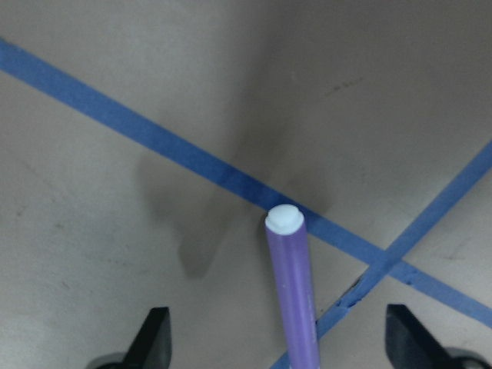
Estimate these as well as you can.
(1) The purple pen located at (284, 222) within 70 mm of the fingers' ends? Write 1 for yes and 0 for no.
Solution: 1
